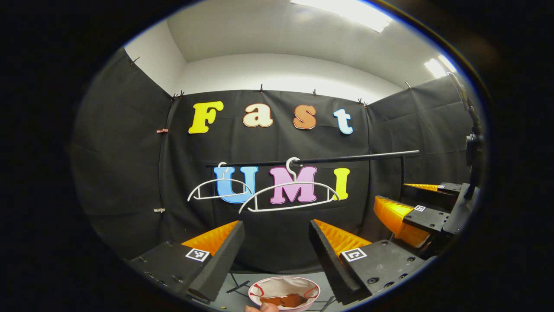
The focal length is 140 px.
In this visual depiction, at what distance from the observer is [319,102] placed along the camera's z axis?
1.18 meters

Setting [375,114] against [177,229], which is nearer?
[177,229]

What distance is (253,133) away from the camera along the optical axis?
1048 millimetres

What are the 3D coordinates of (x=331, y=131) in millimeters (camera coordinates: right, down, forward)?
(482, -268, 1131)

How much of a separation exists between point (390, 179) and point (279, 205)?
0.98 metres

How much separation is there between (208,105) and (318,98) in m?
1.03

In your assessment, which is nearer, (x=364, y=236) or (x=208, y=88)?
(x=364, y=236)

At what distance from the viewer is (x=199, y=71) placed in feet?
4.16

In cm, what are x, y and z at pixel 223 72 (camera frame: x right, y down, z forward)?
(-66.6, -120.2, 130.2)

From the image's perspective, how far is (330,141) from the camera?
1.12m

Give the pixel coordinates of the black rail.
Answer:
(346, 158)

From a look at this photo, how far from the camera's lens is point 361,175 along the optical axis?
1.08 meters

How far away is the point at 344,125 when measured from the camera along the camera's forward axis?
1141 millimetres

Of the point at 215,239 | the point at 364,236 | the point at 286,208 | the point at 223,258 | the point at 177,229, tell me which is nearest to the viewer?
the point at 223,258

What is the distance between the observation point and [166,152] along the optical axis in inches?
35.03

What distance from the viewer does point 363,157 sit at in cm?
35.3

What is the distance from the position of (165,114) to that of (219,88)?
25.95 inches

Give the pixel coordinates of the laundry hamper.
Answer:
[283,288]

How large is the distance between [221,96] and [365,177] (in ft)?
5.15
